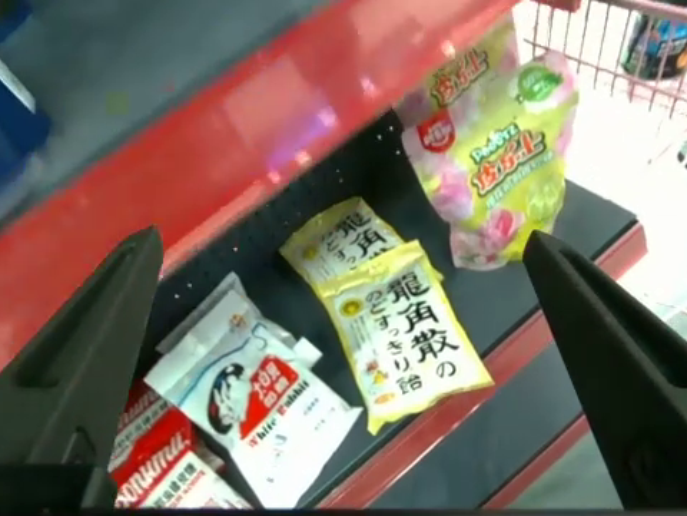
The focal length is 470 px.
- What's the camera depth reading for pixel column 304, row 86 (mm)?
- The camera is separated from pixel column 304, row 86 by 162 millimeters.
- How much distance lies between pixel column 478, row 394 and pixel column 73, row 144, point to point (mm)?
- As the crow flies, pixel column 478, row 394 to pixel column 73, row 144 is 469 millimeters.
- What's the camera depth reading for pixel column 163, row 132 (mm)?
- From the lens, pixel column 163, row 132 is about 147 millimeters away.
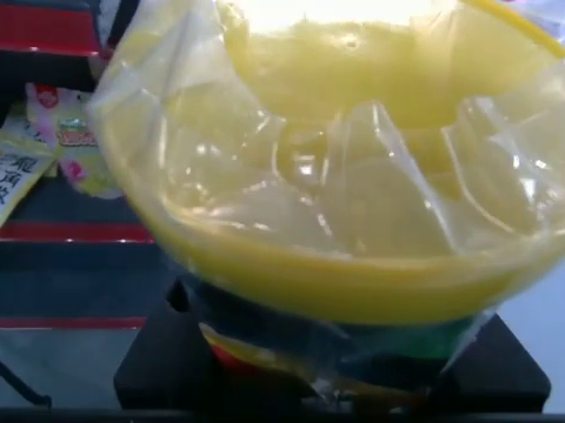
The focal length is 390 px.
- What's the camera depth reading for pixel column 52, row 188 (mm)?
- The camera is separated from pixel column 52, row 188 by 736 millimeters.
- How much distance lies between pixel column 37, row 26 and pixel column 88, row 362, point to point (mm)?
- As the crow flies, pixel column 37, row 26 to pixel column 88, row 362 is 927 millimeters.
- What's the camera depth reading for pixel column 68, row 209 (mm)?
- From the lens, pixel column 68, row 209 is about 721 millimeters away.
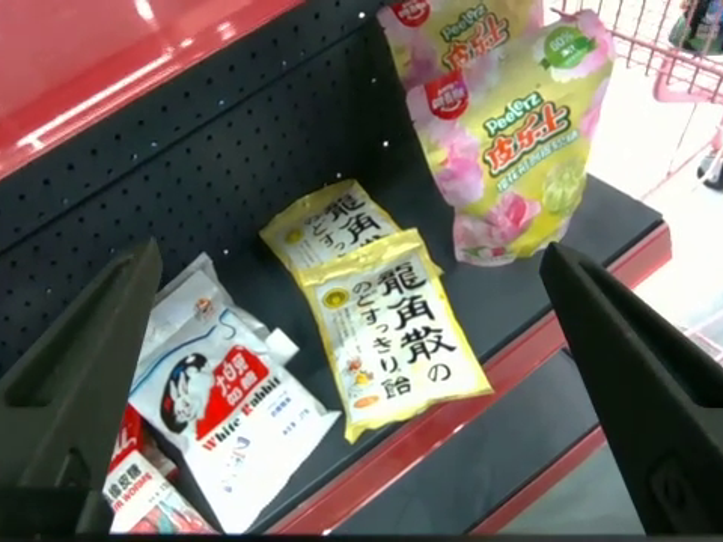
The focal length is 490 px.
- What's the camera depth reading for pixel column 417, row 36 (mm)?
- The camera is separated from pixel column 417, row 36 by 504 millimeters.
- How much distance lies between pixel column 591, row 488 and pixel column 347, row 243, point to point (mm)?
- As the crow flies, pixel column 591, row 488 to pixel column 347, row 243 is 626 millimeters.
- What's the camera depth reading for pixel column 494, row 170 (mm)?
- From the lens, pixel column 494, row 170 is about 443 millimeters away.
